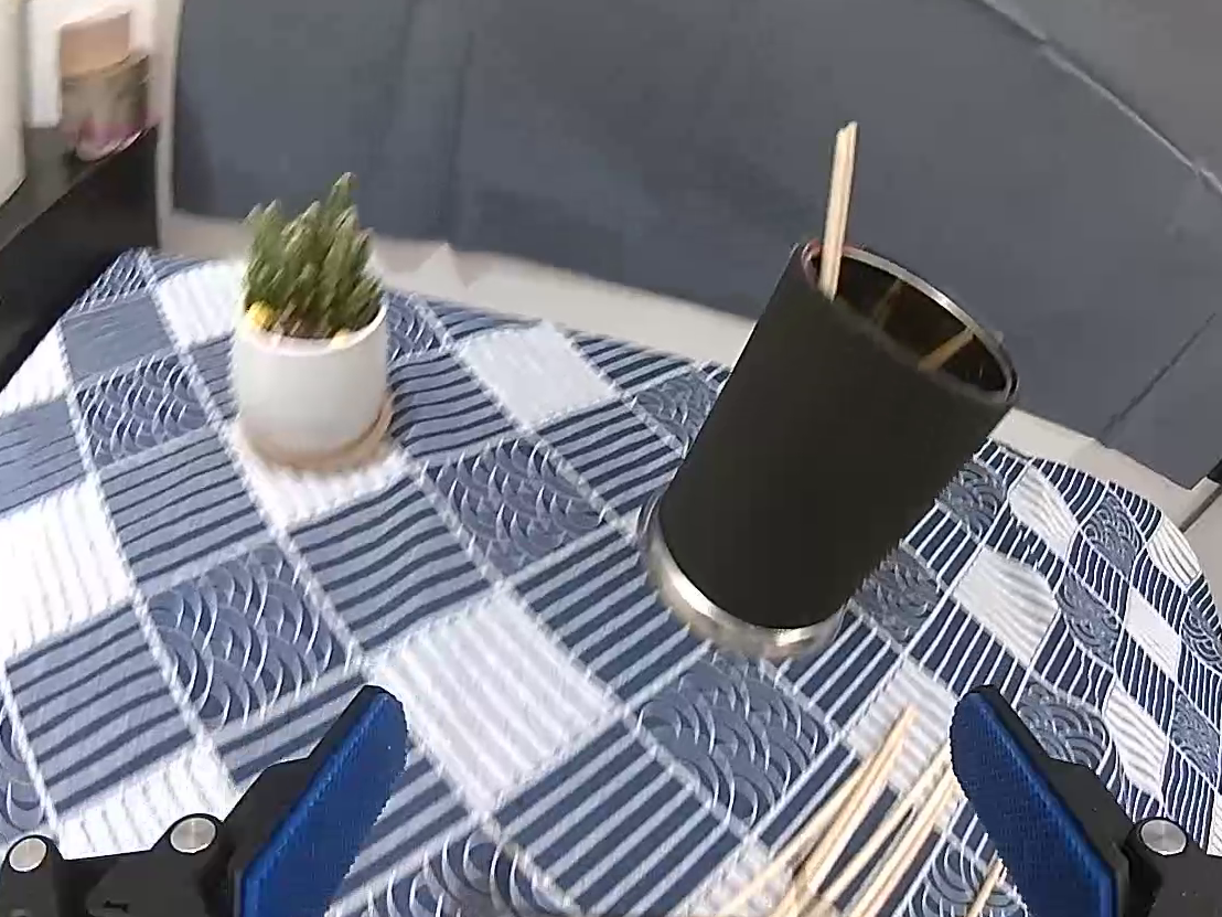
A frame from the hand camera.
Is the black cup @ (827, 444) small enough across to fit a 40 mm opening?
No
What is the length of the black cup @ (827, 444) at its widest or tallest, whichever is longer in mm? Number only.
190
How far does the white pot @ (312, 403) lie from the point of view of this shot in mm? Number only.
256
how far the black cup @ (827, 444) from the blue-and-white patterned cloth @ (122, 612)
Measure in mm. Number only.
284
